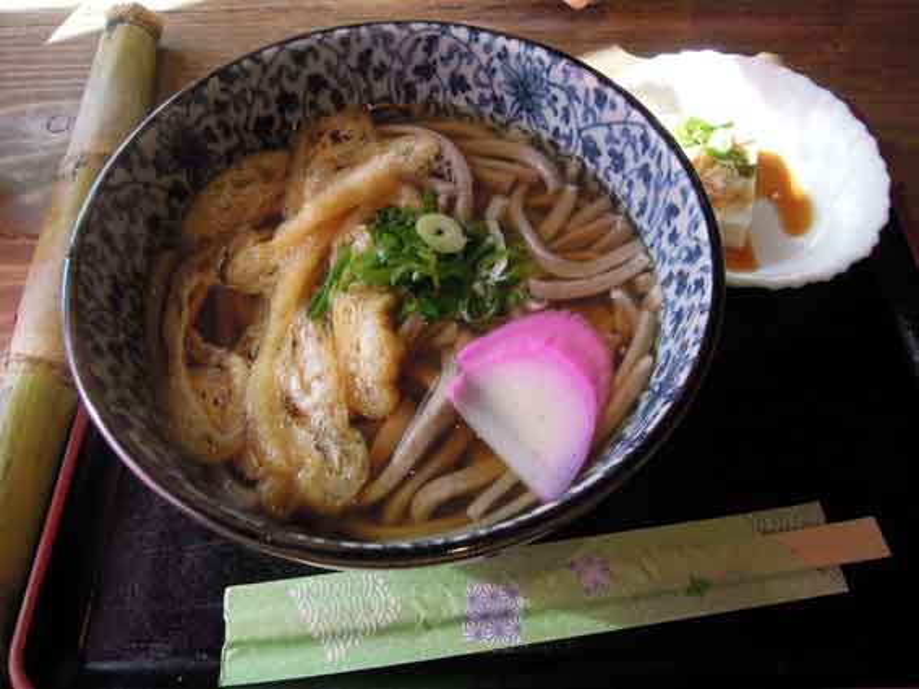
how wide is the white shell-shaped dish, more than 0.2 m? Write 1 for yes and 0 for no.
0
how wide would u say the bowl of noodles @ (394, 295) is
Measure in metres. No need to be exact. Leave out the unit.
0.18
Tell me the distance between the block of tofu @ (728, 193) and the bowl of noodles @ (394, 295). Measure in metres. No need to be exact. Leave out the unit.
0.12
